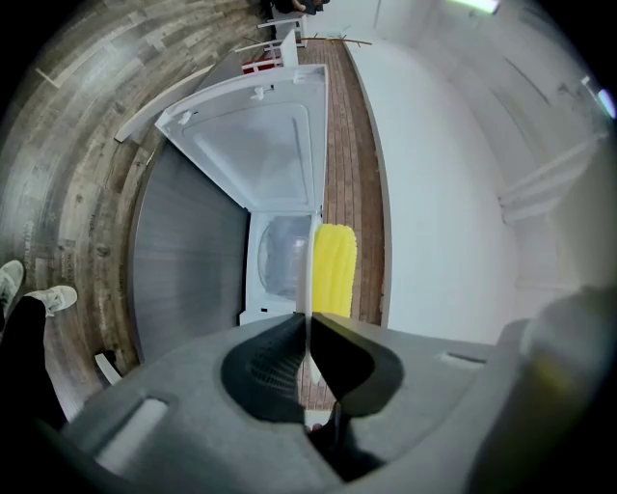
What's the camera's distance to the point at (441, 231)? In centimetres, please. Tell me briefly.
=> The distance from the camera to the point at (441, 231) is 75.1 centimetres.
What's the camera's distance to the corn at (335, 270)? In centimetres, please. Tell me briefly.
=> The distance from the camera to the corn at (335, 270) is 14.6 centimetres.
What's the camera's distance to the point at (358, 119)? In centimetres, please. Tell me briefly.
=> The distance from the camera to the point at (358, 119) is 100.9 centimetres.
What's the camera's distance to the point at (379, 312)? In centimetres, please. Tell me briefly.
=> The distance from the camera to the point at (379, 312) is 86.0 centimetres.
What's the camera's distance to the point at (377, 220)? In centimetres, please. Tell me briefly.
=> The distance from the camera to the point at (377, 220) is 91.8 centimetres.
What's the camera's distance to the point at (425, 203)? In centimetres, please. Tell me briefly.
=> The distance from the camera to the point at (425, 203) is 77.6 centimetres.
